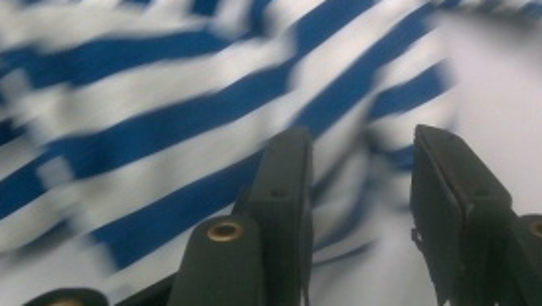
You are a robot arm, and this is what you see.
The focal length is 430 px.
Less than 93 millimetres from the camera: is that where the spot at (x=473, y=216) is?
Yes
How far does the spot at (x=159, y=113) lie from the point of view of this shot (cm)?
10.3
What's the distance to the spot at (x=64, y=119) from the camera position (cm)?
10.1
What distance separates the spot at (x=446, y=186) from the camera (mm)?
75
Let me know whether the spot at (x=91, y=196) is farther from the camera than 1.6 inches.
Yes
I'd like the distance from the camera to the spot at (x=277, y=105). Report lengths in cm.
10.7
